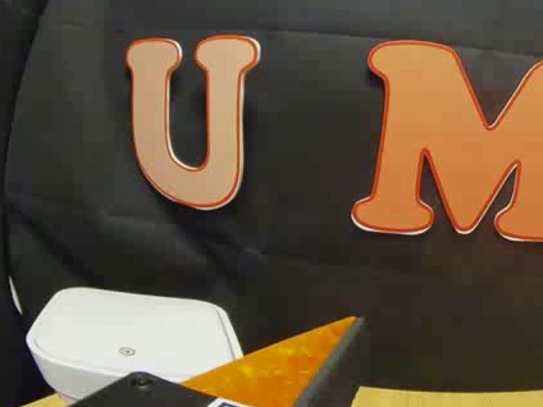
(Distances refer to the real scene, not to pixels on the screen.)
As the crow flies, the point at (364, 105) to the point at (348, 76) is 0.060 metres.
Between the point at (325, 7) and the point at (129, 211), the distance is 0.587 metres.
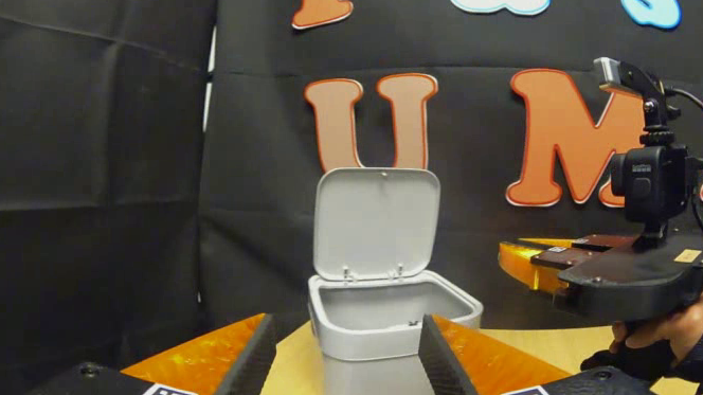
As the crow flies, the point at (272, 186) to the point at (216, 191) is 0.170 metres.
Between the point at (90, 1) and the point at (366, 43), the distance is 0.700 metres.
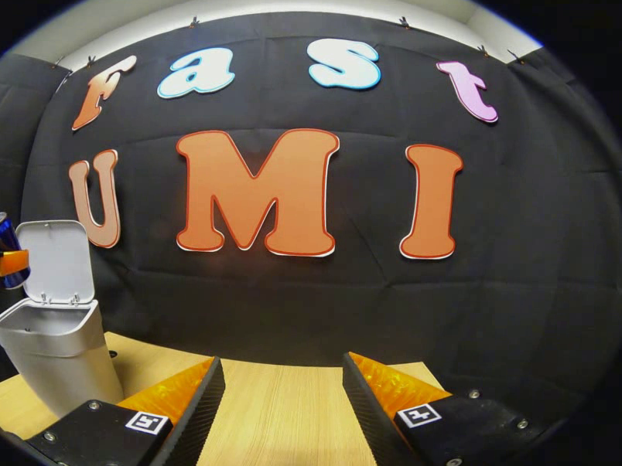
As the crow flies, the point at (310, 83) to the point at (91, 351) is 0.766 metres.
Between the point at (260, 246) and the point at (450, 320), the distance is 0.548 metres.
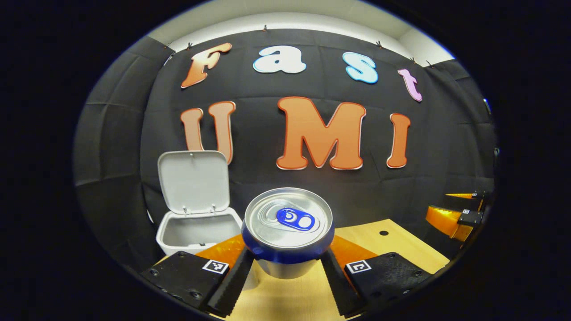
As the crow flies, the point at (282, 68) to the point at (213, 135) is 0.480 metres.
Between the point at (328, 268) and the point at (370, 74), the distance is 0.845 metres.
